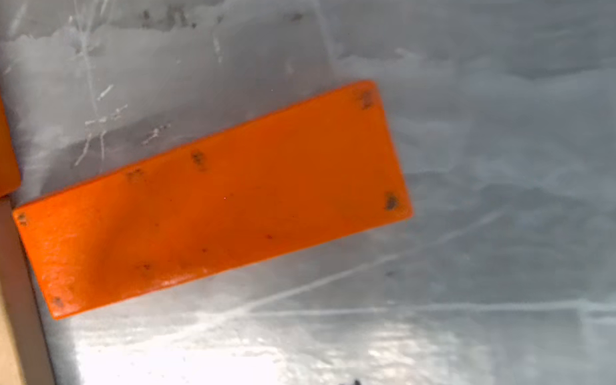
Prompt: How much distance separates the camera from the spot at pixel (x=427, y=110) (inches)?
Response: Approximately 4.6 inches

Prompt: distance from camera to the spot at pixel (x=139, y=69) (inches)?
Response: Approximately 4.2 inches

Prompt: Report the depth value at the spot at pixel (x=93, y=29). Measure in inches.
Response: Approximately 4.1 inches

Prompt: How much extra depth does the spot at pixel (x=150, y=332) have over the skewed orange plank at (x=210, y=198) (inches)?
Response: Approximately 0.8 inches

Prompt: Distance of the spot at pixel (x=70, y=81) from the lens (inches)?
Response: Approximately 4.2 inches

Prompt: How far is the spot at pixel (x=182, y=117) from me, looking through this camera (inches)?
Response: Approximately 4.4 inches

